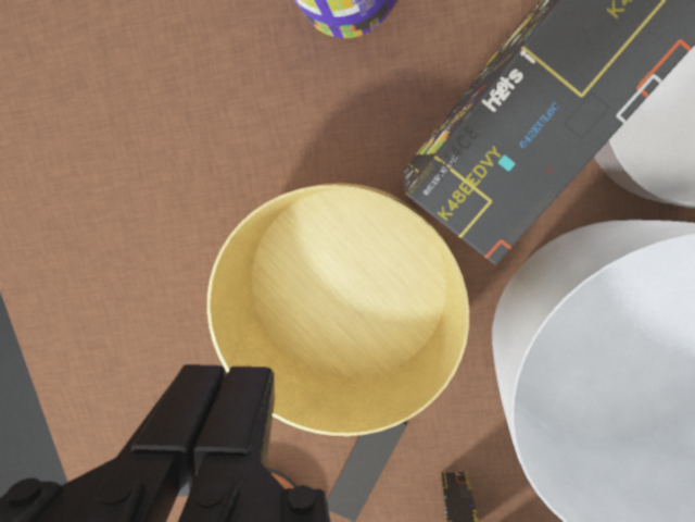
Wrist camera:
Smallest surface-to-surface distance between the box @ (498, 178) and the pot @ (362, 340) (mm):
12 mm
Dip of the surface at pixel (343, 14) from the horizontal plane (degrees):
90°
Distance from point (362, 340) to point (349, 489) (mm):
146 mm
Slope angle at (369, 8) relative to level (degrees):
90°
